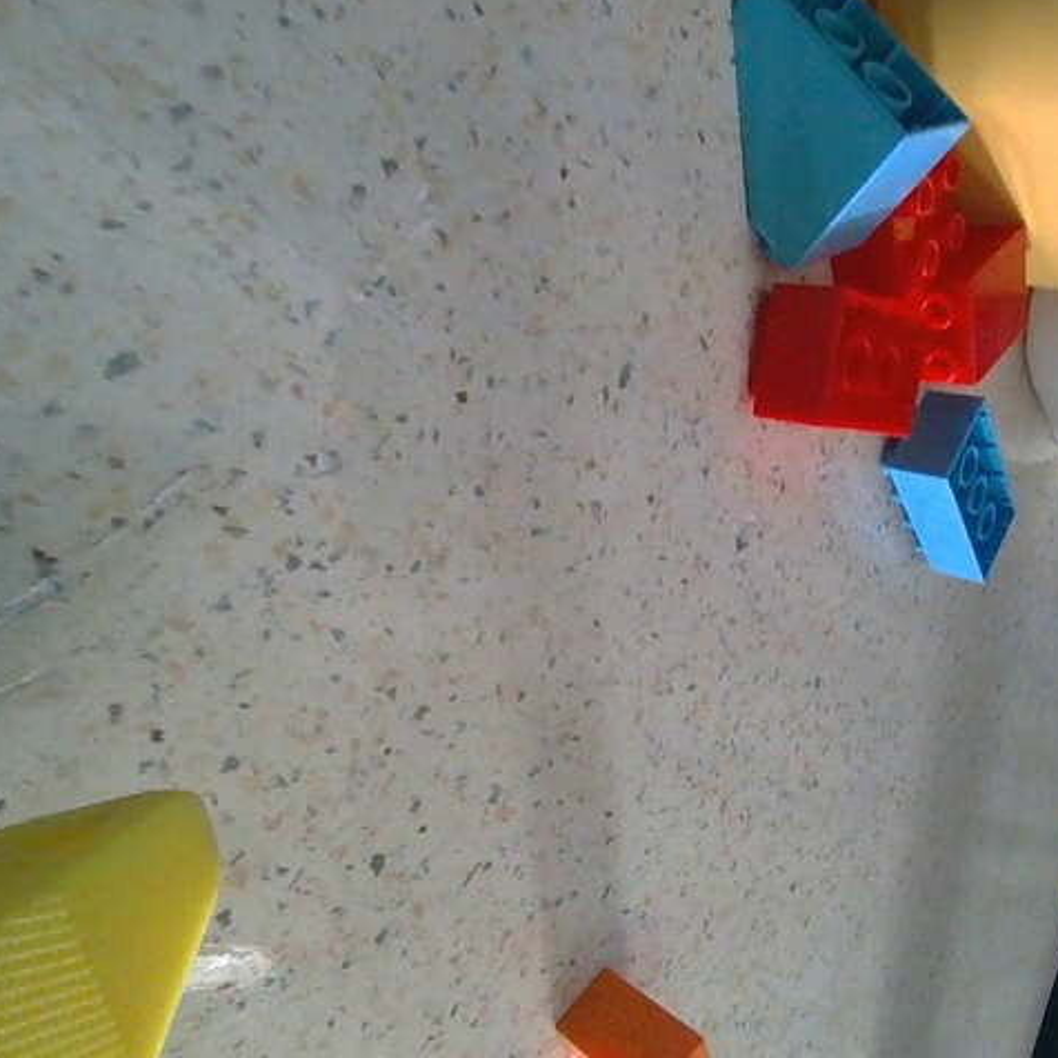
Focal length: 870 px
When handing tools across in bottom-to-top image order, which of the blue brick located at <845, 123> or the orange brick located at <614, 1023> passes over first?
Answer:
the orange brick
Suppose this picture is shown in a mirrored, selfie-style preview. Does the orange brick located at <614, 1023> appear on the left or right side of the blue brick located at <845, 123>?
Answer:
right
Zoomed in at the top of this image and scrolling down, which of the blue brick located at <845, 123> or the red lego located at <836, 363> comes into view first?
Answer:
the blue brick
From the camera's viewpoint, should the orange brick located at <614, 1023> be moved left or right to close the sideways gap to the red lego located at <836, 363>?
Answer:
right
If you swept your eyes up from the bottom edge of the picture, which of the orange brick located at <614, 1023> or the red lego located at <836, 363> would you come to first?
Answer:
the orange brick
